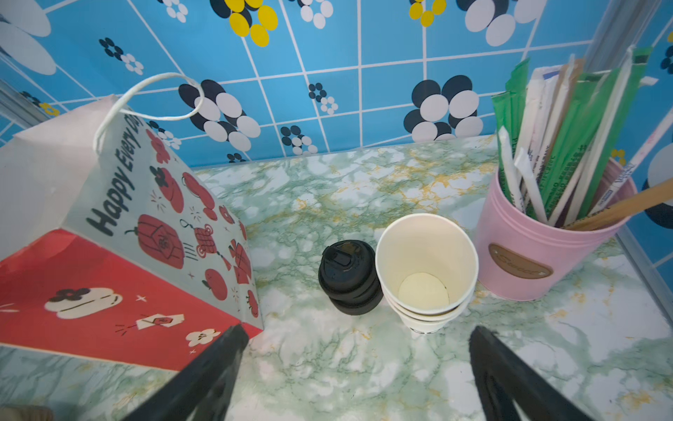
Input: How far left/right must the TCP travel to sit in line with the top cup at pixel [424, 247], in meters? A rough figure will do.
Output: Roughly 0.08 meters to the right.
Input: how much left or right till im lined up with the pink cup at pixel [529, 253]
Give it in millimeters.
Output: I'd say 164 millimeters to the right.
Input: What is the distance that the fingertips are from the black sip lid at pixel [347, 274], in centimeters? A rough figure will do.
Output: About 22 centimeters.
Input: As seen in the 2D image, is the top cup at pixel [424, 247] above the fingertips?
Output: Yes.
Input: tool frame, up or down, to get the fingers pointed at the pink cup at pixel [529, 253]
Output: In the end effector's frame, the vertical direction toward the pink cup at pixel [529, 253] is down.
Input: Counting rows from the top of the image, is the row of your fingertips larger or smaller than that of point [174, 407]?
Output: The row number is smaller for the fingertips.
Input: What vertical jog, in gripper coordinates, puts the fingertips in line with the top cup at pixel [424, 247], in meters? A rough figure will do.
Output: For the arm to point straight at the top cup at pixel [424, 247], its up/down shift in the gripper's own frame is 0.07 meters down.
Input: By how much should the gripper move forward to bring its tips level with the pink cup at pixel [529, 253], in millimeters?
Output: Around 113 millimeters forward.
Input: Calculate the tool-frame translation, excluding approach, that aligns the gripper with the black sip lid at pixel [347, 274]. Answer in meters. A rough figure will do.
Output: Move 0.01 meters to the left and 0.13 meters down.
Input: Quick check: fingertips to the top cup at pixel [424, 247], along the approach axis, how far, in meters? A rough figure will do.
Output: Looks like 0.16 meters.
